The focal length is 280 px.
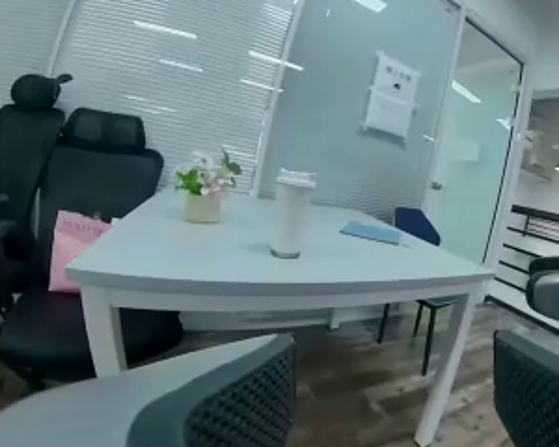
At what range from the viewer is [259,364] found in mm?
76

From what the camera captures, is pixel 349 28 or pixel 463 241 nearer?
pixel 349 28

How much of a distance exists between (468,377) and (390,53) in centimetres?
202.3

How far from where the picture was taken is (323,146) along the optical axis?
1555mm

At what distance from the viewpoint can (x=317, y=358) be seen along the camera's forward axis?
1.452m

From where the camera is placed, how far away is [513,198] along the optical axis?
1953 millimetres

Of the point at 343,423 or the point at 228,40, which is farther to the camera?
the point at 228,40

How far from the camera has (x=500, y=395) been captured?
0.067 metres

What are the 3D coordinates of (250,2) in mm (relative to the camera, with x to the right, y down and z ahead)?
(-236, -1108, 1286)

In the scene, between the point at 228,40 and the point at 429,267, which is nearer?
the point at 429,267

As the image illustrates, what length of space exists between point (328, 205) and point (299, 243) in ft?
3.280

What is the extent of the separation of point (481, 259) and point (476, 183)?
0.777 metres

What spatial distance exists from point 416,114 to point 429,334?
138.0cm

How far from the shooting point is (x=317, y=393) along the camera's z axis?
119.9 cm

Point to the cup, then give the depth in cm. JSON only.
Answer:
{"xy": [291, 215], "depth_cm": 64.9}

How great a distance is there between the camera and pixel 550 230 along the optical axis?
7.161ft

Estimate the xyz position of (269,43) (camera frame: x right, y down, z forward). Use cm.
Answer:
(-11.1, -91.3, 135.7)

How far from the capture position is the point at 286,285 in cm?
55.0
